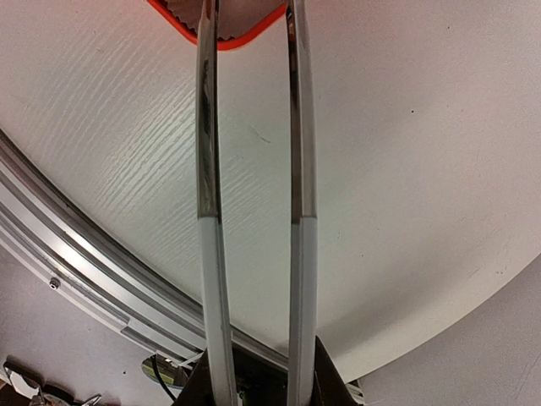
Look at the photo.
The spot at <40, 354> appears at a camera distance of 301mm.
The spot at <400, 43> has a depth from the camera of 162mm.
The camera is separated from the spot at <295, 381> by 60mm.
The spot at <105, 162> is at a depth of 190mm.
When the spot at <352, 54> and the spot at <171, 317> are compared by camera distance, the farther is the spot at <171, 317>.
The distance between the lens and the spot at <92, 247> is 214mm.
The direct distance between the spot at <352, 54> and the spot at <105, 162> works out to 188mm.
